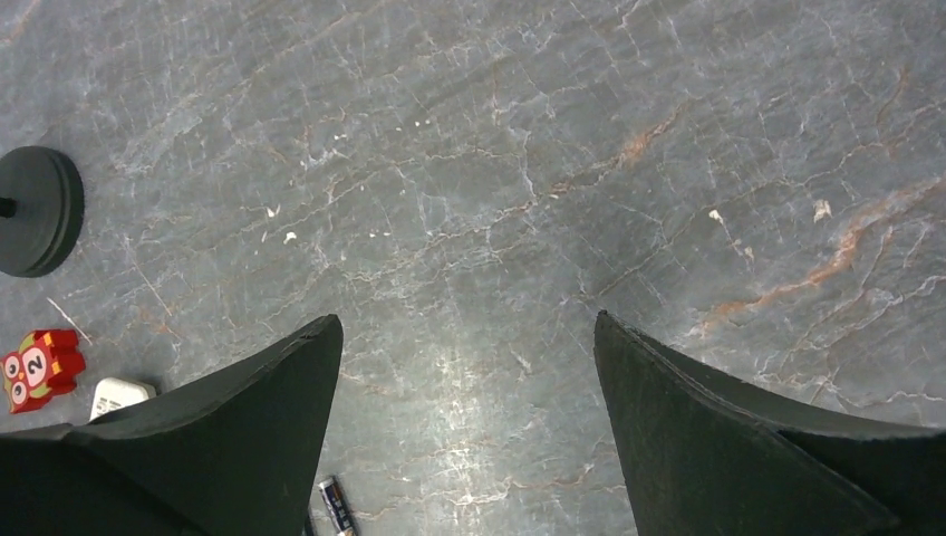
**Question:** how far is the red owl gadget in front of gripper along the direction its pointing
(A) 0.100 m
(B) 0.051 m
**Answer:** A

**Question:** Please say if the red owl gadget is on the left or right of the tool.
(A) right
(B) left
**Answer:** B

